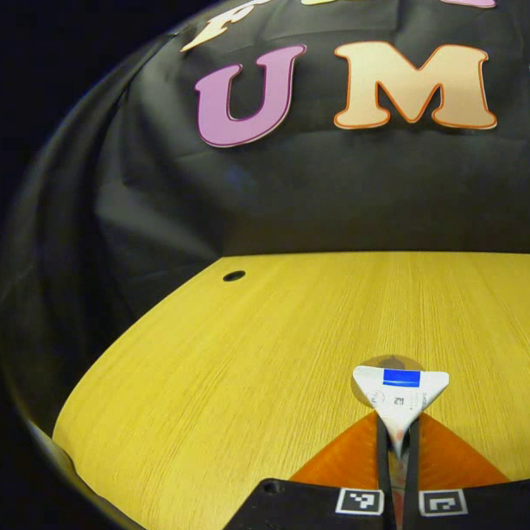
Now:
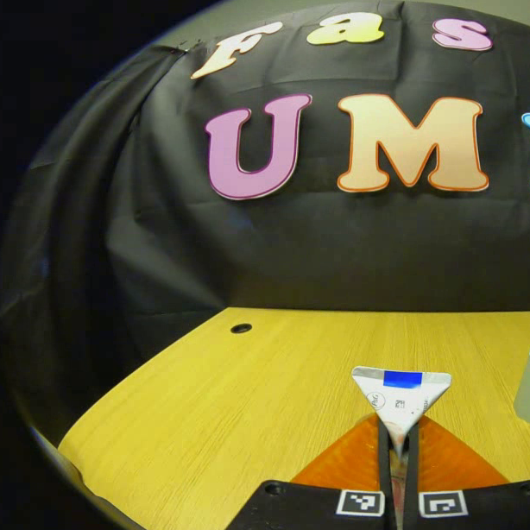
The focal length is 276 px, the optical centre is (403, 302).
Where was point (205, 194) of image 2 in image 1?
[195, 146]
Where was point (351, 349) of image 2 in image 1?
[351, 291]
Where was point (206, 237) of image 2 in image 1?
[197, 189]
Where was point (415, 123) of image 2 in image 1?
[417, 66]
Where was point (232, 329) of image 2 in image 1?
[225, 277]
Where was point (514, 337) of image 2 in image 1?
[527, 279]
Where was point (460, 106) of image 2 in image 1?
[464, 53]
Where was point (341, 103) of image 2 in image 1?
[337, 50]
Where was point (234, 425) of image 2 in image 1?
[220, 379]
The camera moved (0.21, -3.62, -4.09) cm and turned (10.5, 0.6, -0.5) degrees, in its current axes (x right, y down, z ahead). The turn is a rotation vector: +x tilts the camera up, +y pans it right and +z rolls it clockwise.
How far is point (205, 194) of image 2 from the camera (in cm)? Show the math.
In image 1: (195, 146)
Lens distortion: too large to triangulate
Depth ≈ 51.4 cm
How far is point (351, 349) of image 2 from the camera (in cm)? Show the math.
In image 1: (351, 291)
Lens distortion: too large to triangulate
Depth ≈ 49.5 cm
